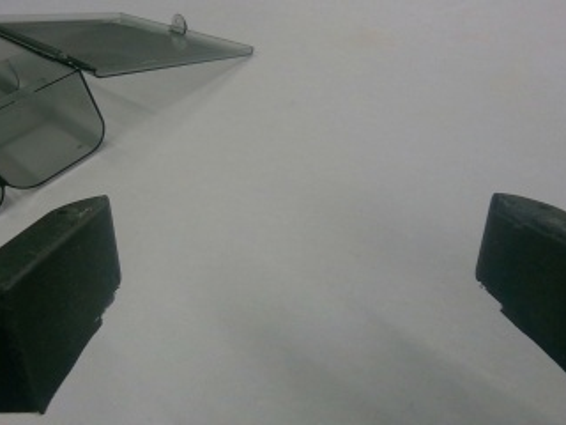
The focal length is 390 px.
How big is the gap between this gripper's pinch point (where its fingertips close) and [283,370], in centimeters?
4.5

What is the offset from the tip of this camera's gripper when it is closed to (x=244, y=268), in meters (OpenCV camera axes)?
(-0.020, 0.015, 0.038)

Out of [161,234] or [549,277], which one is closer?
[549,277]

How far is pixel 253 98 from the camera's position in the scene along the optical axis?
0.786 feet

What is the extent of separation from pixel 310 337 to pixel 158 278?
0.064 m

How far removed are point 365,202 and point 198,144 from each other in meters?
0.098

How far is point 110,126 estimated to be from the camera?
0.762ft

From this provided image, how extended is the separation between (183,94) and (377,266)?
17.7 centimetres

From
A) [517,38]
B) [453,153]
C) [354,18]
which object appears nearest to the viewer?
[453,153]

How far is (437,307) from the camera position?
132mm

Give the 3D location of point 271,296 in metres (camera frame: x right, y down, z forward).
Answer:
(-0.004, 0.031, 0.141)

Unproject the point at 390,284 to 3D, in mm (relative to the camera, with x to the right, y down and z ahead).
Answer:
(38, 26, 140)

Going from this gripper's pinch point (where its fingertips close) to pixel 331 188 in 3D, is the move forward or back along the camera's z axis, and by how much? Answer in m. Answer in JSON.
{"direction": "forward", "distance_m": 0.064}

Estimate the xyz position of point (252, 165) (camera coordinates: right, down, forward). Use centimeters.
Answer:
(-1.6, -2.4, 19.4)

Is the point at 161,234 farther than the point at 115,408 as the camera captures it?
Yes

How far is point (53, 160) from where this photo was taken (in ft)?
0.696

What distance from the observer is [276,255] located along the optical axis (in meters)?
0.153

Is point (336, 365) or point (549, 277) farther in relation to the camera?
point (336, 365)

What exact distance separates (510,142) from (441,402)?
0.133 m

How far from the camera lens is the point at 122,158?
0.684 feet

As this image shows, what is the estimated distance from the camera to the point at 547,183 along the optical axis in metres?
0.167

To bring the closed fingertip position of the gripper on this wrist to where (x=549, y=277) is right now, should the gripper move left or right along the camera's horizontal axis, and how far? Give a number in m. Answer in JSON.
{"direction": "right", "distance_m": 0.044}

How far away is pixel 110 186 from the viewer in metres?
0.193

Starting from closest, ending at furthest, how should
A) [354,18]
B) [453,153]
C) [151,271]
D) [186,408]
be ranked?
1. [186,408]
2. [151,271]
3. [453,153]
4. [354,18]

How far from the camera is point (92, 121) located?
0.207 metres

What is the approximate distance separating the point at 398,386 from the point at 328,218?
7.1 cm

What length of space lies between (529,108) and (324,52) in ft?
0.446
